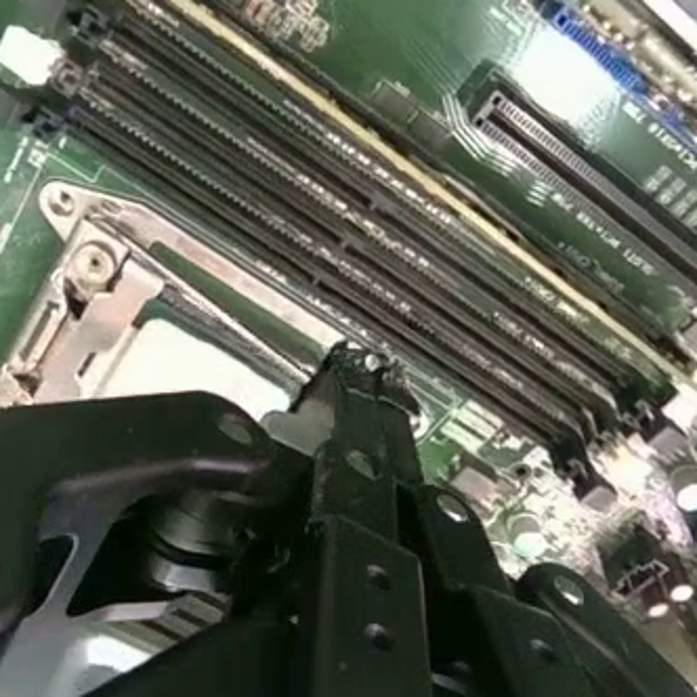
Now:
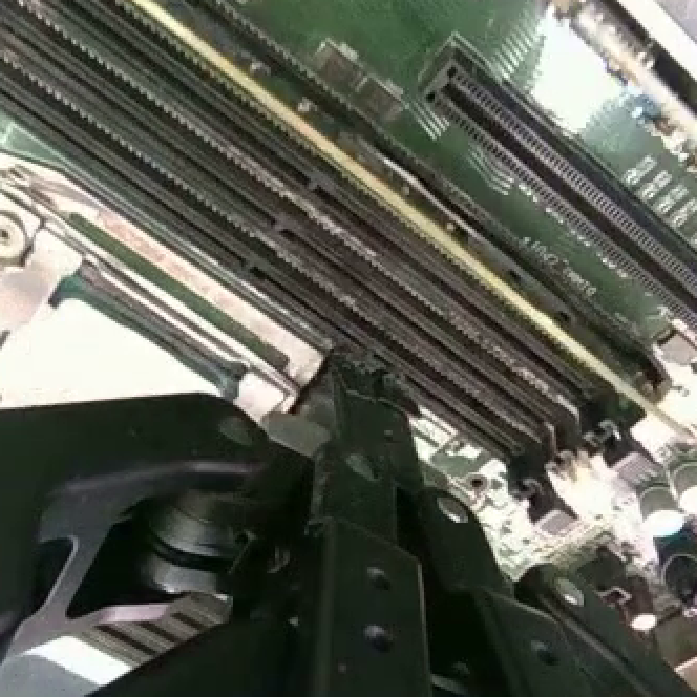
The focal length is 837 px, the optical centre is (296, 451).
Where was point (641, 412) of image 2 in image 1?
[670, 393]
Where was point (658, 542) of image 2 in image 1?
[690, 517]
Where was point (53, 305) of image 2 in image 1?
[137, 327]
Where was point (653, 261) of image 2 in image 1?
[675, 254]
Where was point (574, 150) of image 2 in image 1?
[601, 163]
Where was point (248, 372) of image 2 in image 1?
hidden
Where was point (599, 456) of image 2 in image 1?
[636, 435]
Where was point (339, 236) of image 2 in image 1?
[394, 250]
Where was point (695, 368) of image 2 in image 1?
out of view
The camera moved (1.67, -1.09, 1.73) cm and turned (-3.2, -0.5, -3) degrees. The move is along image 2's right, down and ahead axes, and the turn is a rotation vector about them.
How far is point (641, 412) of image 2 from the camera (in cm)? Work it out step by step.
Match in image 1: (670, 393)
Lens distortion: small
Without the rotation = (670, 393) rotated by (3.2, 0.5, 3) degrees = (684, 366)
Disparity in y = 366 - 412 = -46 px
Pixels from centre = 366 - 451 = -85 px
Depth = (focal length × move down - pixels from centre × move ahead) / disparity = (837 × (-1.09) - (-85) × 1.73) / (-46) = (-912.33 - (-147.05)) / (-46) = -765.28 / (-46) = 16.6 cm
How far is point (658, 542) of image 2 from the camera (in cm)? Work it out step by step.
Match in image 1: (690, 517)
Lens distortion: small
Without the rotation = (690, 517) rotated by (3.2, 0.5, 3) degrees = (695, 491)
Disparity in y = 491 - 542 = -51 px
Pixels from centre = 491 - 451 = 40 px
Depth = (focal length × move down - pixels from centre × move ahead) / disparity = (837 × (-1.09) - 40 × 1.73) / (-51) = (-912.33 - 69.2) / (-51) = -981.53 / (-51) = 19.2 cm
